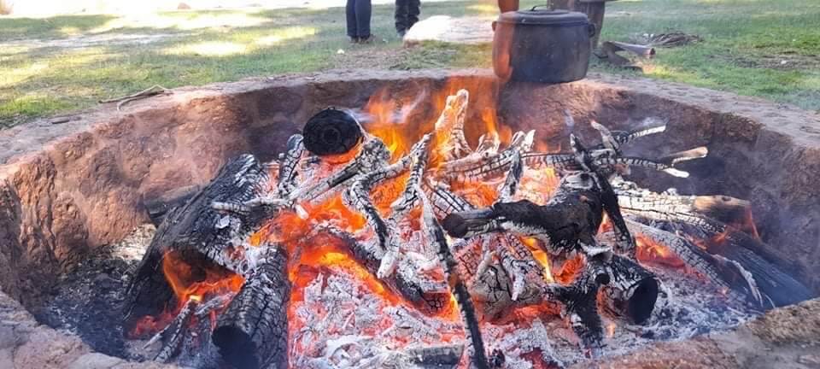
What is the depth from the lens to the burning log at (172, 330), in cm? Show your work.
Opposite edges: (195, 298), (145, 348)
Physical size across the view ~ 25.4 cm
Size in the image = sqrt((195 - 145)**2 + (348 - 298)**2) = 71 px
Focal length ~ 570 px
Depth = focal length * physical size / size in the image = 570 * 25.4 / 71 = 203.9 cm
